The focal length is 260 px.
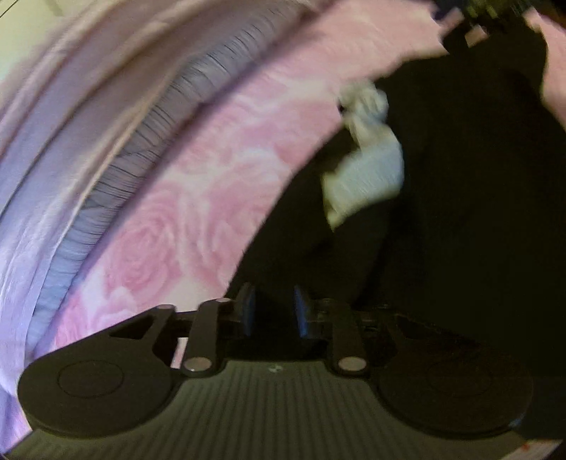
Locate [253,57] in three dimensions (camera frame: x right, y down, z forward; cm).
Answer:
(-3.8, -27.9, 36.2)

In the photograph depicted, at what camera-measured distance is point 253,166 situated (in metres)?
0.273

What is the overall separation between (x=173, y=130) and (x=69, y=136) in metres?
0.144

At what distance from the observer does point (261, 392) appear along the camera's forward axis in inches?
2.09

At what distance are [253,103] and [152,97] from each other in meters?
0.136

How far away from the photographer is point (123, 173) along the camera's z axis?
0.293 m

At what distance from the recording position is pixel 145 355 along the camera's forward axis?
0.061m

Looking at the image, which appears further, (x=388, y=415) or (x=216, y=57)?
(x=216, y=57)

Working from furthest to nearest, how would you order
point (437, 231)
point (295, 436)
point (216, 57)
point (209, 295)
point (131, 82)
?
point (216, 57) → point (131, 82) → point (209, 295) → point (437, 231) → point (295, 436)

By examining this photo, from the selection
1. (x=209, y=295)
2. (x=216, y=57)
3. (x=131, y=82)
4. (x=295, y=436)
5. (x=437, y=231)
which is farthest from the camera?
(x=216, y=57)

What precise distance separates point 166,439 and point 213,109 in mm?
392

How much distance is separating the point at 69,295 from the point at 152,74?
329mm

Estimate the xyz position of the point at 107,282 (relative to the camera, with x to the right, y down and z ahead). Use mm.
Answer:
(-207, 63, 274)

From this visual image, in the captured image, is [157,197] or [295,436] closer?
[295,436]

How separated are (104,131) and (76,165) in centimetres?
5.6

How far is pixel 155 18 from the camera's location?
8.95 inches

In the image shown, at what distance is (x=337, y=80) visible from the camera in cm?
29.7

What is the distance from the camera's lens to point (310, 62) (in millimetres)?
337

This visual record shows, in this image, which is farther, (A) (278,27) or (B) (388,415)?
(A) (278,27)

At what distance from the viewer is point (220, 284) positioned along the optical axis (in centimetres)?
22.2

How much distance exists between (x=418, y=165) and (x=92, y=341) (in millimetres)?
217

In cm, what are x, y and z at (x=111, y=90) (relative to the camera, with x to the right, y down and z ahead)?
(-20.3, -17.3, 24.6)

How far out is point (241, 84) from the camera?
1.192 feet
